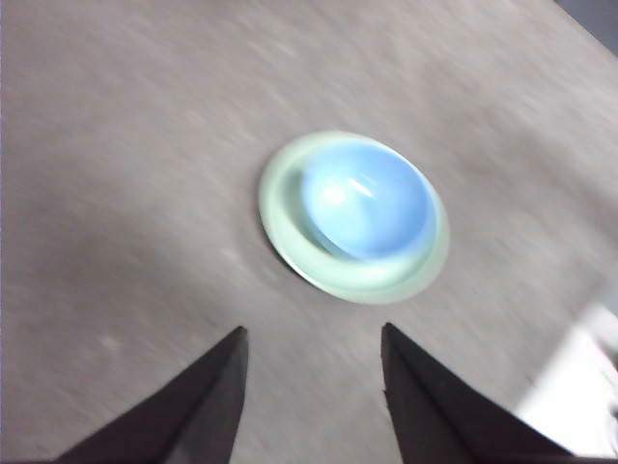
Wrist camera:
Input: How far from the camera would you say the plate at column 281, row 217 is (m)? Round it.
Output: around 0.45m
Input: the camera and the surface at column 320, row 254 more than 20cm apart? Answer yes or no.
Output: yes
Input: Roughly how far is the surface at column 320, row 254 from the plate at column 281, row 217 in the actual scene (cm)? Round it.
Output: around 6cm
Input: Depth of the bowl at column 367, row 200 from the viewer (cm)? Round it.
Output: around 49cm
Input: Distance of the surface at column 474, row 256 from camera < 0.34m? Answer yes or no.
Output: no
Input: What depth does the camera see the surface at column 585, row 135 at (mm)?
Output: around 670mm
